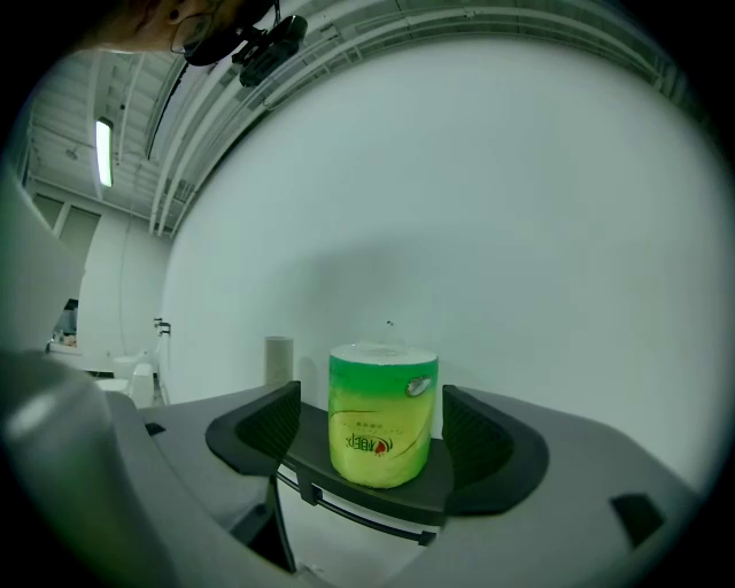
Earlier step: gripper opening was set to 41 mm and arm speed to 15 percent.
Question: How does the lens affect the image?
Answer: The wide fisheye-style view curves straight lines and leaves the corners dark.

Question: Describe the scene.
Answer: A gripper with two dark jaws is positioned around a green and yellow wrapped package on a dark shelf or rack in front of a plain white wall. A pale cylinder stands to the left of the package. The room behind has exposed ceiling beams and pipes, a lit ceiling light, and part of a person's face with glasses at the top edge.

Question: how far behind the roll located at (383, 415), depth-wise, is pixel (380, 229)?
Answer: By about 11.5 cm.

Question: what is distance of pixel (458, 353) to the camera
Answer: Pixel (458, 353) sits about 15.2 cm away.

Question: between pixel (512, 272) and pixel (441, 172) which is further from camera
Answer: Pixel (441, 172) sits farther back.

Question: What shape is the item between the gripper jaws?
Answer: It is roughly cylindrical, with a flat top.

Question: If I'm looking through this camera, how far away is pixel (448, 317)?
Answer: It's 16.2 cm away.

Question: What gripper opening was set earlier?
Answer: The gripper opening was set to 41 mm.

